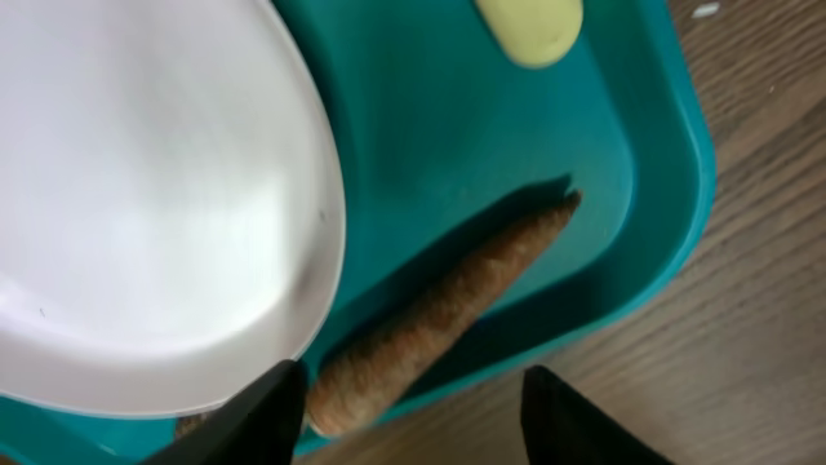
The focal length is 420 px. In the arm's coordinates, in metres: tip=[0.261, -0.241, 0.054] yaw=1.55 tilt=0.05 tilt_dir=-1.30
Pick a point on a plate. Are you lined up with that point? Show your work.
Plate: at (173, 191)
Spot straight below the gripper: (420, 253)
Offset right in the picture: about -0.081 m
Offset up in the picture: about 0.022 m
Picture right, in the arm's axes = (cos(yaw), sin(yaw)) = (cos(1.55), sin(1.55)) = (0.021, 1.000)
Picture up, in the arm's axes = (-sin(yaw), cos(yaw)) = (-1.000, 0.021)
Move = offset right * picture right + offset up * picture up = -0.081 * (0.021, 1.000) + 0.022 * (-1.000, 0.021) = (-0.024, -0.081) m
Goal = tip + move = (0.261, -0.241) + (-0.024, -0.081) = (0.237, -0.322) m
Distance to move = sqrt((-0.024)^2 + (-0.081)^2) = 0.084 m
Lined up (within 0.02 m)? 0.084 >= 0.02, so no
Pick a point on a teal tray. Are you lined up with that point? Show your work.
Teal tray: at (471, 134)
Spot straight below the gripper: (420, 253)
Offset right in the picture: about 0.015 m
Offset up in the picture: about 0.042 m
Picture right, in the arm's axes = (cos(yaw), sin(yaw)) = (cos(1.55), sin(1.55)) = (0.021, 1.000)
Picture up, in the arm's axes = (-sin(yaw), cos(yaw)) = (-1.000, 0.021)
Move = offset right * picture right + offset up * picture up = 0.015 * (0.021, 1.000) + 0.042 * (-1.000, 0.021) = (-0.042, 0.016) m
Goal = tip + move = (0.261, -0.241) + (-0.042, 0.016) = (0.219, -0.225) m
Distance to move = sqrt((-0.042)^2 + 0.016^2) = 0.045 m
Lined up (within 0.02 m)? 0.045 >= 0.02, so no
